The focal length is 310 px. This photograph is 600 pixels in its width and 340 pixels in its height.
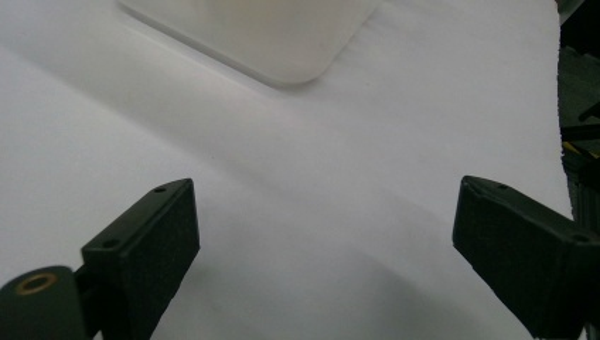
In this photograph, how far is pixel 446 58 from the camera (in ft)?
0.72

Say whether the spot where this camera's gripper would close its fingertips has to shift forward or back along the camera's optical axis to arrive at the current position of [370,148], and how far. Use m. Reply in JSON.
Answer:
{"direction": "forward", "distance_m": 0.044}

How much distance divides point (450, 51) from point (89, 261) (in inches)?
9.77

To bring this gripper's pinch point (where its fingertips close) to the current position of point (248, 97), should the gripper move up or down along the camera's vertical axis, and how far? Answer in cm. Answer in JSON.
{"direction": "up", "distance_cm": 4.4}

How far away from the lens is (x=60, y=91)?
0.14m

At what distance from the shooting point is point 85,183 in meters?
0.12

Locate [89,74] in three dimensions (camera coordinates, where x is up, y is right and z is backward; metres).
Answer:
(0.045, -0.100, -0.145)

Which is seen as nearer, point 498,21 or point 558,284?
point 558,284

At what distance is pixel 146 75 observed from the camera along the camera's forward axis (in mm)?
152

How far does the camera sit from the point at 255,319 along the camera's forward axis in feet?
0.34

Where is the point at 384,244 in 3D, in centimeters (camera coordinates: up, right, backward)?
(-3.1, 3.5, -12.8)

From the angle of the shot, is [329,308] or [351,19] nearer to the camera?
[329,308]

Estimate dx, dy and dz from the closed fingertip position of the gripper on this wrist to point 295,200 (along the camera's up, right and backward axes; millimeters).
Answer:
(-6, -11, -18)

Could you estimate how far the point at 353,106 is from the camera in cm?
17.0

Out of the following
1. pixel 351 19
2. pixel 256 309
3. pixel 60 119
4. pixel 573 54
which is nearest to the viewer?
pixel 256 309

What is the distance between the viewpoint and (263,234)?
0.392 ft

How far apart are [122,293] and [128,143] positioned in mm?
88

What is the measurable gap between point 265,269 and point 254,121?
7.1cm

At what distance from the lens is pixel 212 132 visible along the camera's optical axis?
14.1cm

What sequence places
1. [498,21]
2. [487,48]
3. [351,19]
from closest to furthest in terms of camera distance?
[351,19] < [487,48] < [498,21]

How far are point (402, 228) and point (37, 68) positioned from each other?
18.1 centimetres

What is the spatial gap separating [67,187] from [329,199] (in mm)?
102

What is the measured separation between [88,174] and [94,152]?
1.1 cm

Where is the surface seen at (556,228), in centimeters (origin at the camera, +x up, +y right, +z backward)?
(-1.2, 5.3, -6.3)

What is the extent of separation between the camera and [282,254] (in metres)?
0.12

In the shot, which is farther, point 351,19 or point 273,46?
point 351,19

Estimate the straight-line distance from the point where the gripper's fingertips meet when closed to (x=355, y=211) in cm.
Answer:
2.9
